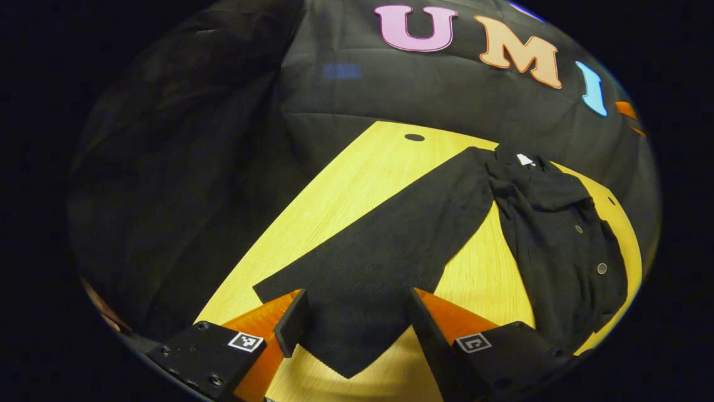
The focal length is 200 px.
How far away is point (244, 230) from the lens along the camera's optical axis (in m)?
0.58

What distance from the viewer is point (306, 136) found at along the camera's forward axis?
80.1 centimetres

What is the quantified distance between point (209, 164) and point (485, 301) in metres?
0.65

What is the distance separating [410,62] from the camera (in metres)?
0.52

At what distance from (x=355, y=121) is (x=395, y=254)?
0.67 meters

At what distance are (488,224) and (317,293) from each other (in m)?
0.23

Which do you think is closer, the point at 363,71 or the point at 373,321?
the point at 373,321

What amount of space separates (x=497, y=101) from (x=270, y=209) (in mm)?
963

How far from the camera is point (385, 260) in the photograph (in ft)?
0.60

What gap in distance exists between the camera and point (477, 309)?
0.14 meters

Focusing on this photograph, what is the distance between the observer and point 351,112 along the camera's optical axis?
0.70 meters

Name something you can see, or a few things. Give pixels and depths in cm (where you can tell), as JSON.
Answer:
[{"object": "black buttoned garment", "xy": [554, 232]}, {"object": "white label", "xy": [526, 161], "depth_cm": 37.1}, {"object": "yellow wooden table", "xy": [348, 188], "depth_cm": 28.3}]

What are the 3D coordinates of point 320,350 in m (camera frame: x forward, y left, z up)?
(0.110, 0.029, -0.132)

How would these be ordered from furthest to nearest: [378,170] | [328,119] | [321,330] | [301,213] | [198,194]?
[328,119] → [198,194] → [378,170] → [301,213] → [321,330]

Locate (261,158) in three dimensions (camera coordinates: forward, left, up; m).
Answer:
(0.638, 0.343, 0.177)

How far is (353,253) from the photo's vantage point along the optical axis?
19.1cm

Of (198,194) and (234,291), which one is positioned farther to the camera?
(198,194)

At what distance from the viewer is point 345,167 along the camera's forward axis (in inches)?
13.13
